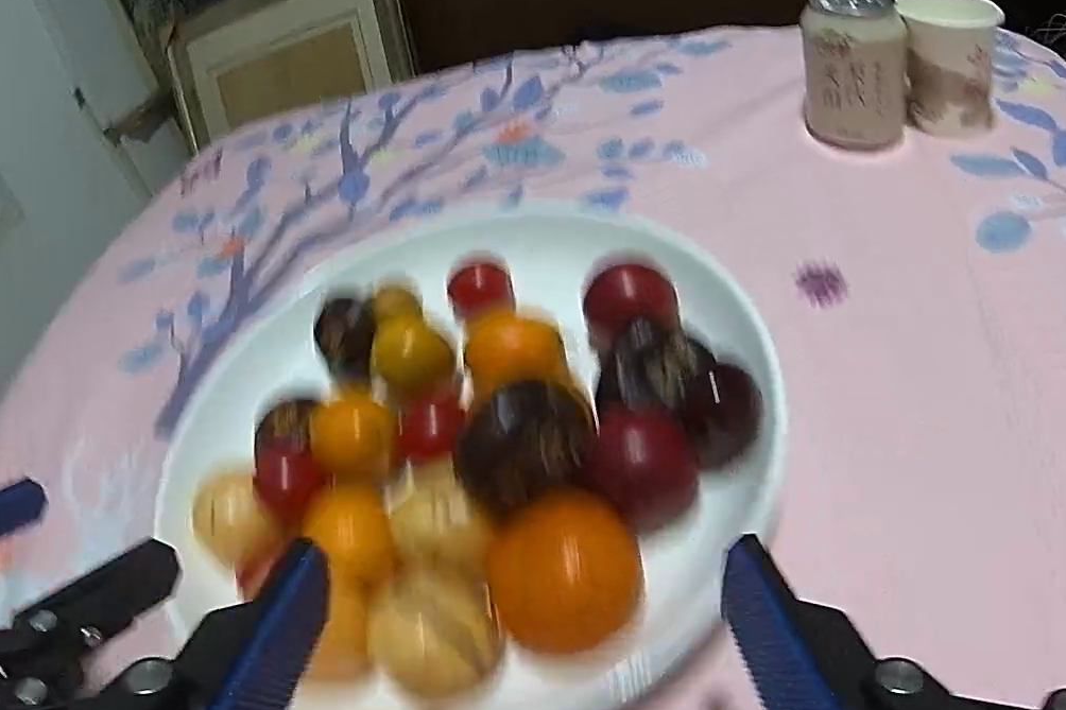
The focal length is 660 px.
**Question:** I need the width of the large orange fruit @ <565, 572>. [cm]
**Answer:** Something like 4.6 cm.

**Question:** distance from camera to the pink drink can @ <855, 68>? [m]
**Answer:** I'd say 0.304 m.

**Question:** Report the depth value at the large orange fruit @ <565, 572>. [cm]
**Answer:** Estimated at 17.4 cm.

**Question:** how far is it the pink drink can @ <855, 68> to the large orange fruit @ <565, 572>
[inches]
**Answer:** My estimate is 12.3 in.

